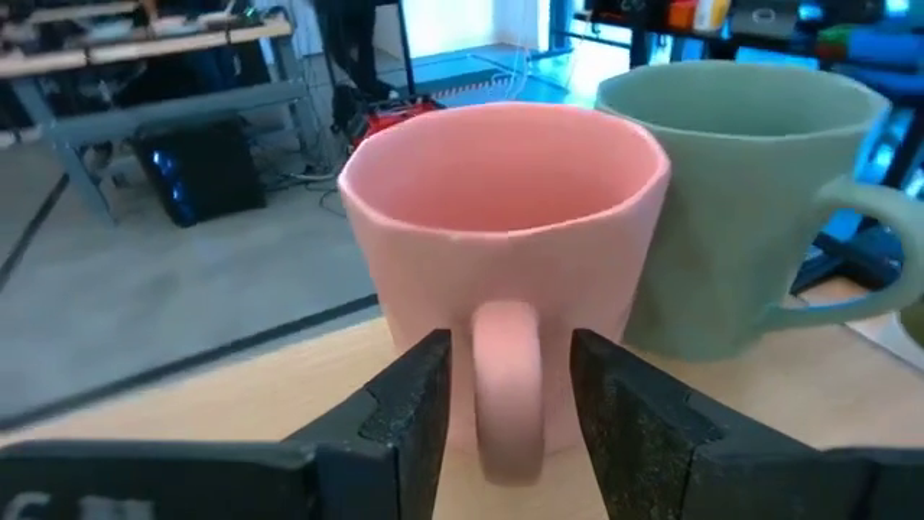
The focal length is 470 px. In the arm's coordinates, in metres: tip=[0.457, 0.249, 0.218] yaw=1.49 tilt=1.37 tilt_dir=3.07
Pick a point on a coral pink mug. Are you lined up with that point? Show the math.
Coral pink mug: at (498, 239)
Spot straight below the gripper: (509, 346)
Error right in the image ≈ -0.002 m
Error up in the image ≈ -0.001 m
Image right, in the arm's axes = (cos(yaw), sin(yaw)) = (cos(1.49), sin(1.49)) = (0.081, 0.997)
Image up, in the arm's axes = (-sin(yaw), cos(yaw)) = (-0.997, 0.081)
Move = error right × image right + error up × image up = -0.002 × (0.081, 0.997) + (-0.001) × (-0.997, 0.081) = (0.001, -0.002) m
Goal = tip + move = (0.457, 0.249) + (0.001, -0.002) = (0.458, 0.247) m
Distance to move = √(0.001² + (-0.002)²) = 0.002 m
Lined up (within 0.02 m)? 0.002 < 0.02, so yes
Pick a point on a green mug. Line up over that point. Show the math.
Green mug: at (744, 195)
Spot straight below the gripper: (509, 346)
Error right in the image ≈ 0.072 m
Error up in the image ≈ 0.042 m
Image right, in the arm's axes = (cos(yaw), sin(yaw)) = (cos(1.49), sin(1.49)) = (0.081, 0.997)
Image up, in the arm's axes = (-sin(yaw), cos(yaw)) = (-0.997, 0.081)
Move = error right × image right + error up × image up = 0.072 × (0.081, 0.997) + 0.042 × (-0.997, 0.081) = (-0.036, 0.075) m
Goal = tip + move = (0.457, 0.249) + (-0.036, 0.075) = (0.421, 0.324) m
Distance to move = √((-0.036)² + 0.075²) = 0.083 m
Lined up before moving (within 0.02 m)? 0.083 ≥ 0.02, so no
